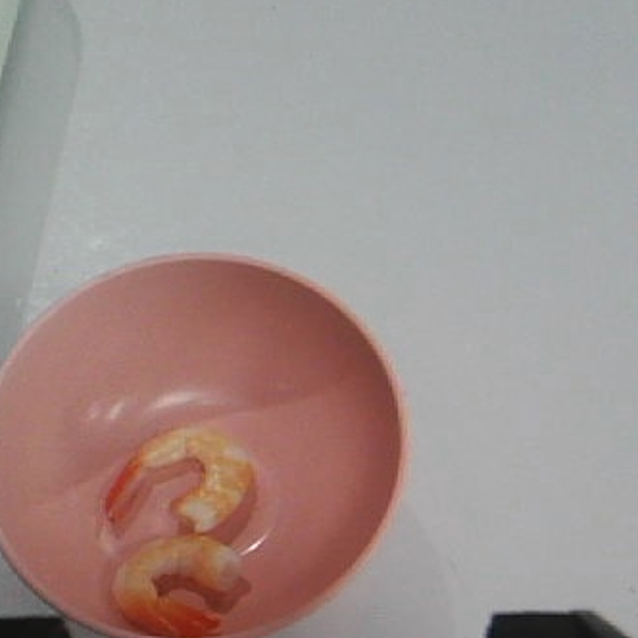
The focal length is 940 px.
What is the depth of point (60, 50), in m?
0.450
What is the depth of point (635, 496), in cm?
35.0
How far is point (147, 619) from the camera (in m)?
0.303
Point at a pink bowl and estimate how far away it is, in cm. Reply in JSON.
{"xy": [227, 344], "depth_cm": 34.6}
